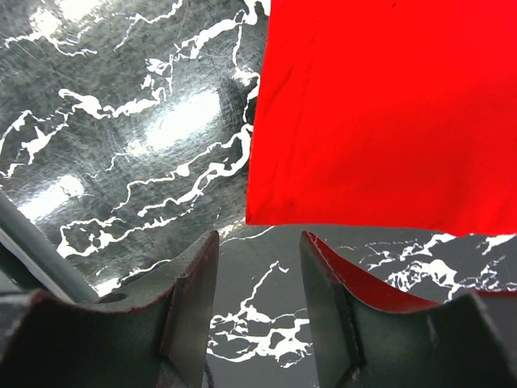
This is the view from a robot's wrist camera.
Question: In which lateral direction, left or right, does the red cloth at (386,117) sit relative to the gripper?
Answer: Right

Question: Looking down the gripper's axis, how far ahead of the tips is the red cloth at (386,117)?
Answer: Approximately 0.049 metres

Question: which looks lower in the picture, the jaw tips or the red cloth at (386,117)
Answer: The jaw tips

